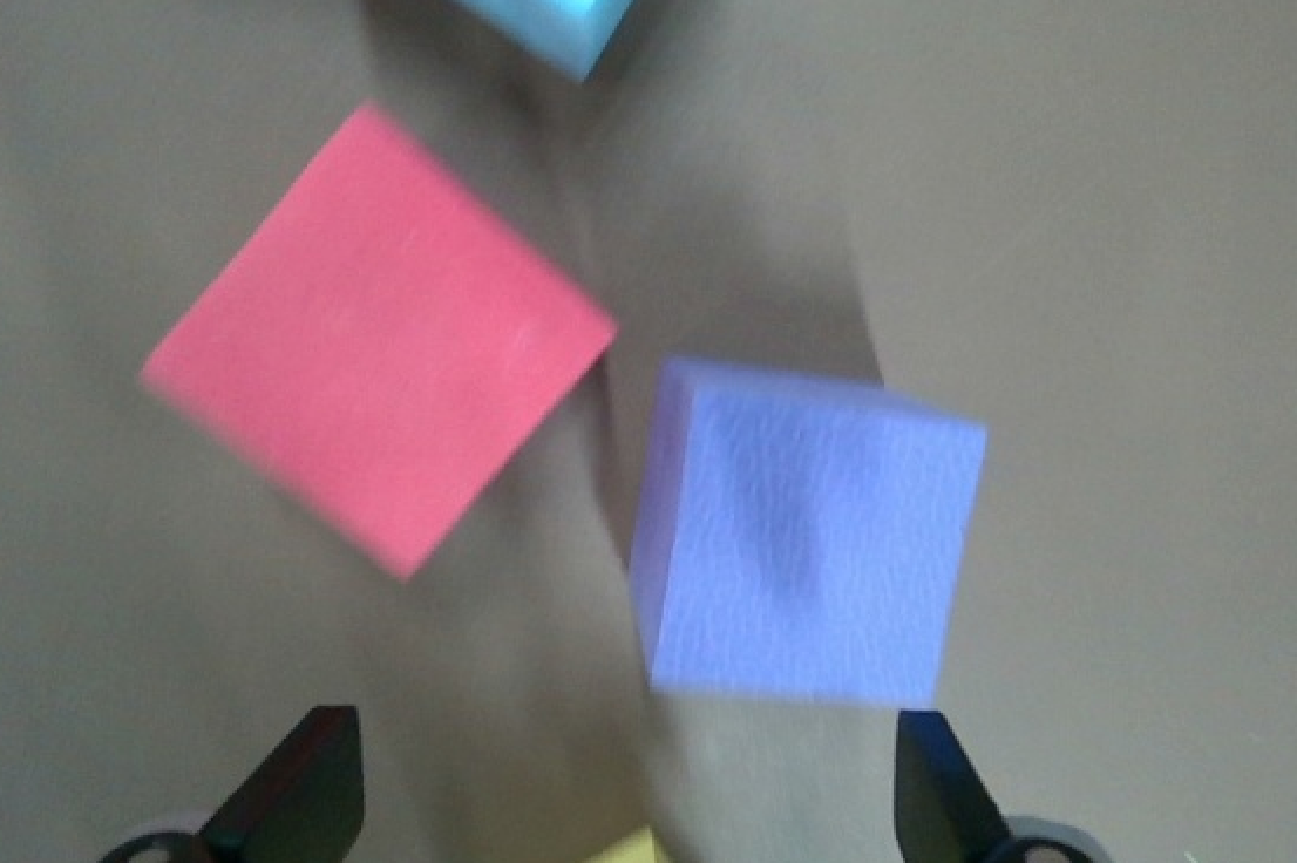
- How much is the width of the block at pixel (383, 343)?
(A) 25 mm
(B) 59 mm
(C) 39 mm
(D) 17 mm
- B
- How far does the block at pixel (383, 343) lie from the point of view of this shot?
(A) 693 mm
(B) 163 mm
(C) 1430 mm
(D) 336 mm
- B
